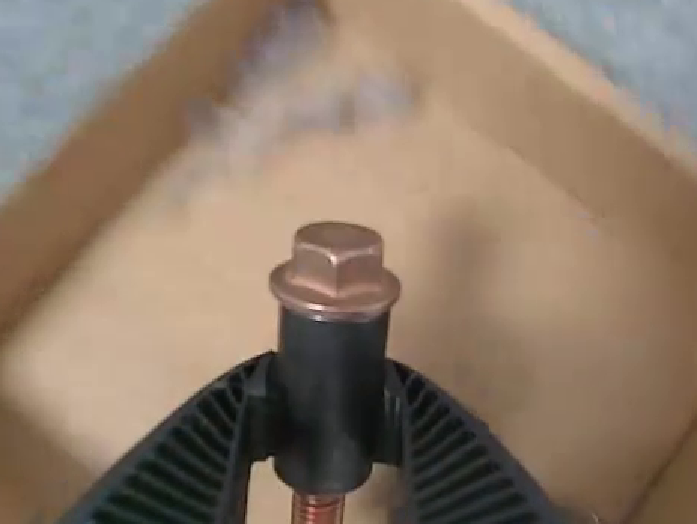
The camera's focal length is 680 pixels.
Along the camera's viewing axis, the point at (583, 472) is 7.3 inches out.
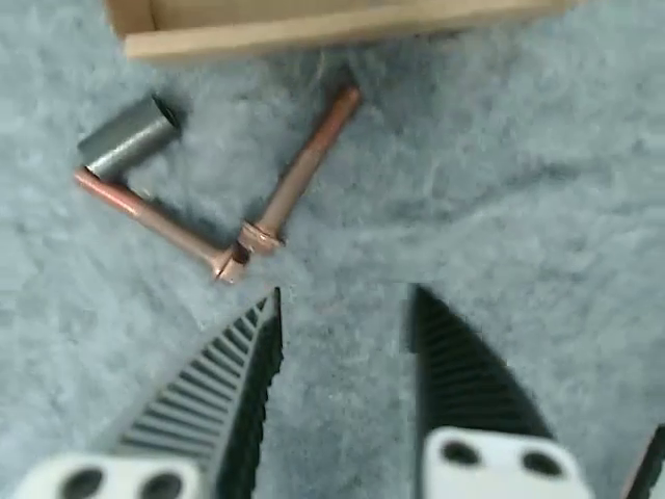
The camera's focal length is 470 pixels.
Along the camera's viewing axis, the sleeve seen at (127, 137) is 7.0 inches out.
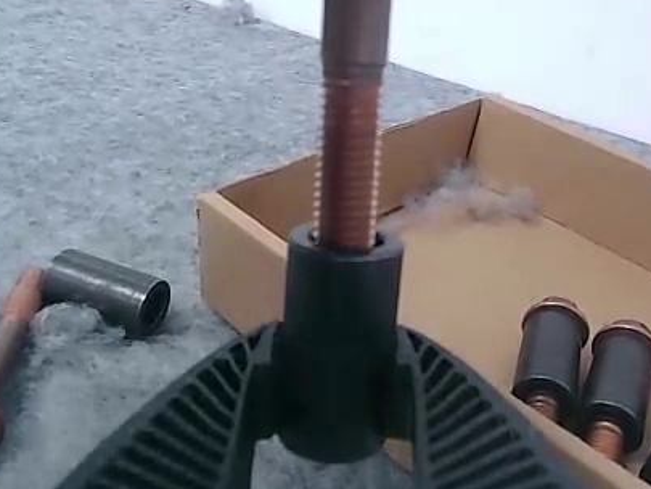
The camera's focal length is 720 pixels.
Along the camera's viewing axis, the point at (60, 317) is 9.3 inches out.
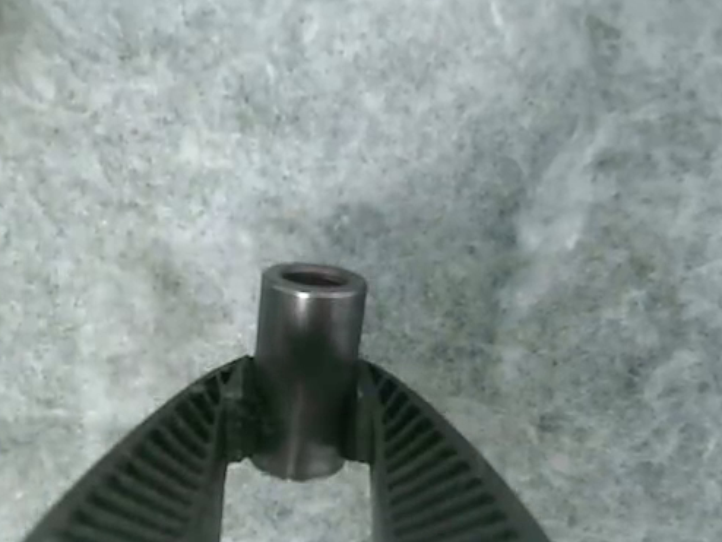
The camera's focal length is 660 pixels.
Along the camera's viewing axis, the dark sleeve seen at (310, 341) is 4.4 inches out.
